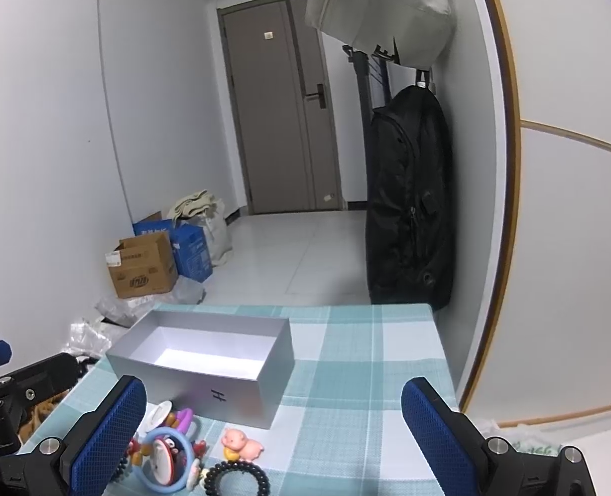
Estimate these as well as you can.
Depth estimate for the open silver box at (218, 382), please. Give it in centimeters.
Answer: 23.2 cm
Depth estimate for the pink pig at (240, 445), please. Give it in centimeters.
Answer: 20.7 cm
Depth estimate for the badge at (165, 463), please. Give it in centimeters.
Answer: 18.2 cm
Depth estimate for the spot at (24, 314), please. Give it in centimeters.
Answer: 73.3 cm
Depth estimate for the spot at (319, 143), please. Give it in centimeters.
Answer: 245.2 cm
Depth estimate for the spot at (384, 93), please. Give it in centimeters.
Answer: 134.8 cm
